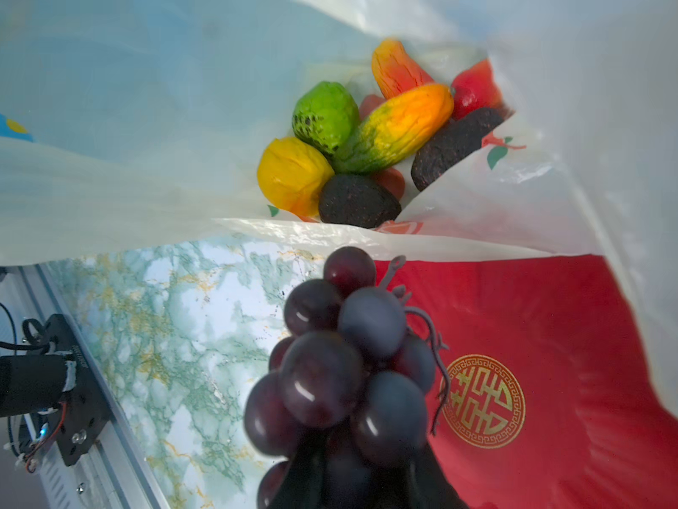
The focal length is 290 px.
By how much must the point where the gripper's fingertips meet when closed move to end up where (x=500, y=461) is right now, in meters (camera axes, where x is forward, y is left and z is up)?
(0.101, -0.108, -0.089)

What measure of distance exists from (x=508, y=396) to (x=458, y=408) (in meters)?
0.038

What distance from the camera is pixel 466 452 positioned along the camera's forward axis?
206 mm

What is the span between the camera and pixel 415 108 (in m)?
0.214

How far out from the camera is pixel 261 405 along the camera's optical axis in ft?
0.232

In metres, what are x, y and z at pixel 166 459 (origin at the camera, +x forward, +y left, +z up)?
(0.316, 0.178, -0.200)

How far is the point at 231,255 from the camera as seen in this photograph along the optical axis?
0.353 meters

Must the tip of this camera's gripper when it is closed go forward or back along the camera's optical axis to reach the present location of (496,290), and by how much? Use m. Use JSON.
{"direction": "forward", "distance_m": 0.126}

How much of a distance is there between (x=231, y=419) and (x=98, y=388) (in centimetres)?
20.7

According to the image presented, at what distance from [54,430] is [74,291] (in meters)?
0.180

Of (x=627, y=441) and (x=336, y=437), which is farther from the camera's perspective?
(x=627, y=441)

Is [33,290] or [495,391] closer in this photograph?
[495,391]

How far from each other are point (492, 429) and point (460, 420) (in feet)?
0.073

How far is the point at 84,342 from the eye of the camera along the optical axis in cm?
42.1

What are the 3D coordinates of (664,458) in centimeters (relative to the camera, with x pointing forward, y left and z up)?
(15.7, -19.5, -11.5)

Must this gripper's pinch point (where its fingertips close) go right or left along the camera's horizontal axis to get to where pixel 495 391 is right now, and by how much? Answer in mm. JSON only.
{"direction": "right", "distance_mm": 112}

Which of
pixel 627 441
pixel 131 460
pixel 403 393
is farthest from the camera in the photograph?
pixel 131 460

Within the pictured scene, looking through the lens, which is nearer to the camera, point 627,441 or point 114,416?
point 627,441

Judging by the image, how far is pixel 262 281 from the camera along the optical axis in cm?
32.4

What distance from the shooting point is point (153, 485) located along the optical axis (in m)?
0.315

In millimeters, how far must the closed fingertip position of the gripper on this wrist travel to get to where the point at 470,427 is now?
164

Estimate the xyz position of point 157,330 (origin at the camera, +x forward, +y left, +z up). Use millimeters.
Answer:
(371, 222, -87)

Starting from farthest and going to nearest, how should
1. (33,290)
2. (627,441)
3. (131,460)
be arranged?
1. (33,290)
2. (131,460)
3. (627,441)

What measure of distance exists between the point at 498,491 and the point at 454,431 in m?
0.042

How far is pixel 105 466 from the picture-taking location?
347 mm

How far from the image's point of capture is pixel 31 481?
38.4cm

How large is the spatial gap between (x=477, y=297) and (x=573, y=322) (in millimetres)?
66
